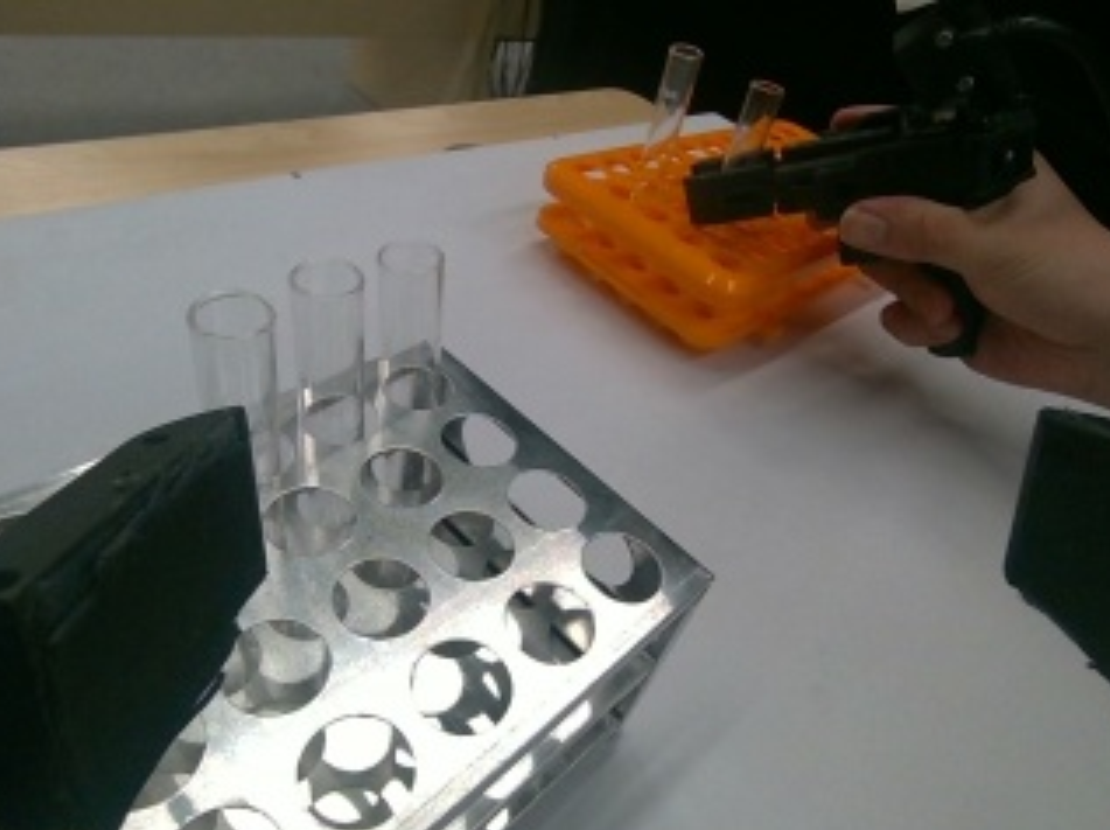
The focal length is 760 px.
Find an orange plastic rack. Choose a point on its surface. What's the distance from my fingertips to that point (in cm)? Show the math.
Where the fingertips would meet: pixel (620, 434), depth ≈ 11.2 cm
Orange plastic rack: pixel (719, 281), depth ≈ 33.5 cm
Ahead = object depth - fingertip depth = 33.5 - 11.2 = 22.3 cm
Right of the fingertips ≈ 6.4 cm
Down from the fingertips ≈ -6.3 cm
Distance = √(ahead² + right² + down²) = √(22.3² + 6.4² + (-6.3)²) = 24.0 cm
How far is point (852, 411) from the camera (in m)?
0.369
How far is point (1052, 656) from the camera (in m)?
0.279
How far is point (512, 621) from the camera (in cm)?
16.7
